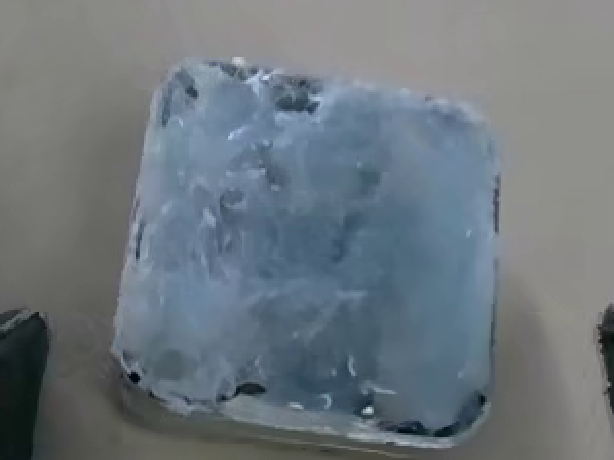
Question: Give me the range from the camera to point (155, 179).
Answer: Seen from the camera, point (155, 179) lies at a depth of 97 mm.

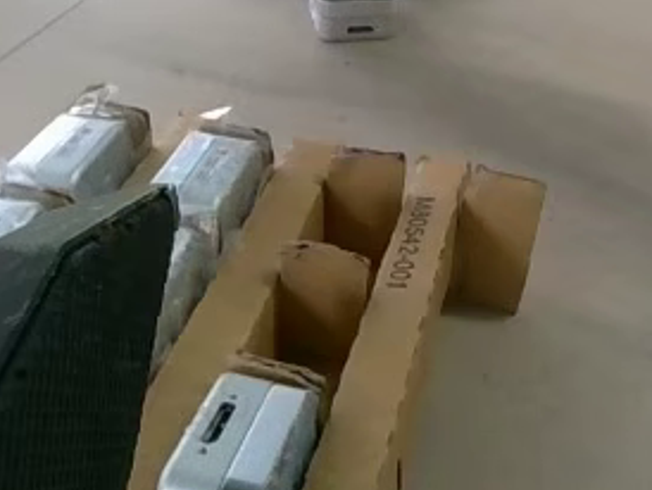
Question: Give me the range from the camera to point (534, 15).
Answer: Seen from the camera, point (534, 15) lies at a depth of 469 mm.

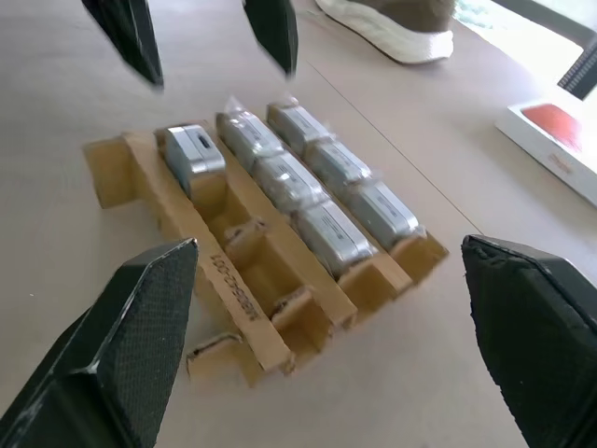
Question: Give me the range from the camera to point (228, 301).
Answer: Seen from the camera, point (228, 301) lies at a depth of 183 mm.

